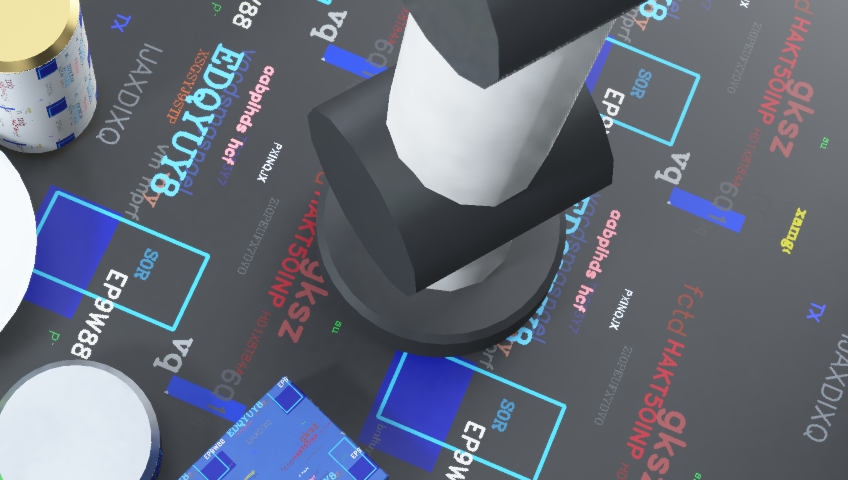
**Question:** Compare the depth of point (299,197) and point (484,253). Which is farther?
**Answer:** Point (299,197).

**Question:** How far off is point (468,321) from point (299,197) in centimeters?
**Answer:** Around 12.1 centimetres.

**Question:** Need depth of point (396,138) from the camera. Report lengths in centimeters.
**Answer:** Around 93.5 centimetres.

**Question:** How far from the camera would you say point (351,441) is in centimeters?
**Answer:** Around 106.9 centimetres.

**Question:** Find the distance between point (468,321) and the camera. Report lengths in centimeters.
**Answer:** Around 108.5 centimetres.

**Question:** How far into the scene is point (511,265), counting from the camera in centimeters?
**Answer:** Around 109.5 centimetres.

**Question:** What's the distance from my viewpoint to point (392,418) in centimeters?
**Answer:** Around 110.2 centimetres.

